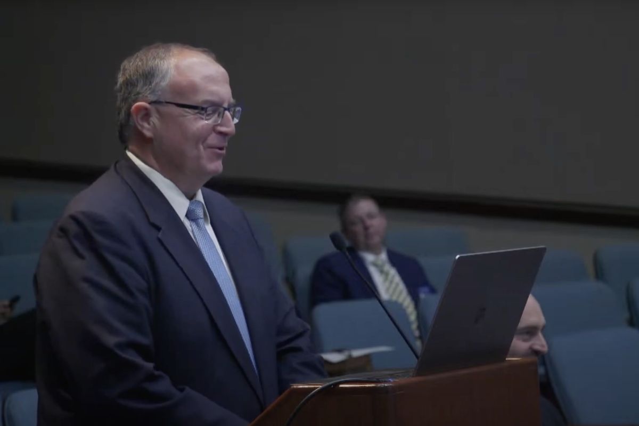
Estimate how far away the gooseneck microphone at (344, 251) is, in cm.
388.9
